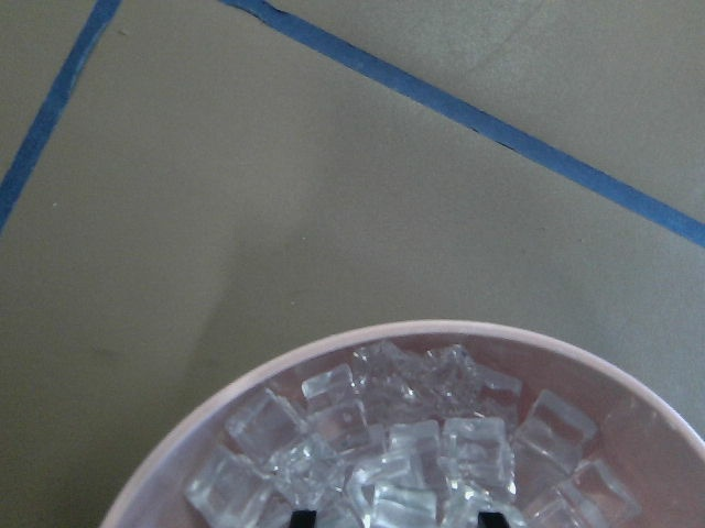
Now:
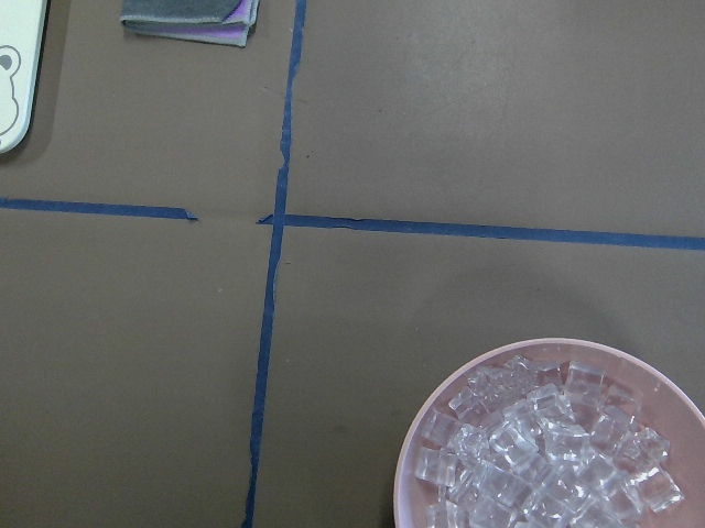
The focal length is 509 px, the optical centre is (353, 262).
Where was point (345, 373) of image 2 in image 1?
[151, 264]
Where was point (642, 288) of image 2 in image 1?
[676, 311]
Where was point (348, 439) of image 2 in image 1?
[113, 376]
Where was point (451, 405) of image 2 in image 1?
[305, 388]
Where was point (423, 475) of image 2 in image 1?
[202, 497]
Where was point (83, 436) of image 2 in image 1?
out of view
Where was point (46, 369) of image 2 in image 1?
out of view
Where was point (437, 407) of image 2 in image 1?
[280, 384]
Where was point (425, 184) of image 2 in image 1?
[418, 0]
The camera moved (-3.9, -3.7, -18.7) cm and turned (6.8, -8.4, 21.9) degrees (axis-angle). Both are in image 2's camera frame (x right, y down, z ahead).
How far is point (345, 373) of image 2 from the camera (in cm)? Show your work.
Same point in image 1: (151, 264)
Lens distortion: small
Without the rotation = (151, 264) rotated by (-6.8, 8.4, -21.9) degrees = (255, 381)
Disparity in x = 255 - 345 = -90 px
Pixels from centre = 255 - 353 = -98 px
Depth = (focal length * move right - pixels from centre * move ahead) / disparity = (509 * (-3.9) - (-98) * (-18.7)) / (-90) = (-1985.1 - 1832.6) / (-90) = -3817.7 / (-90) = 42.4 cm
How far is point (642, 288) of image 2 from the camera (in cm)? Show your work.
Same point in image 1: (676, 311)
Lens distortion: small
Without the rotation = (676, 311) rotated by (-6.8, 8.4, -21.9) degrees = (799, 225)
Disparity in x = 799 - 642 = 157 px
Pixels from centre = 799 - 353 = 446 px
Depth = (focal length * move right - pixels from centre * move ahead) / disparity = (509 * (-3.9) - 446 * (-18.7)) / 157 = (-1985.1 - (-8340.2)) / 157 = 6355.1 / 157 = 40.5 cm
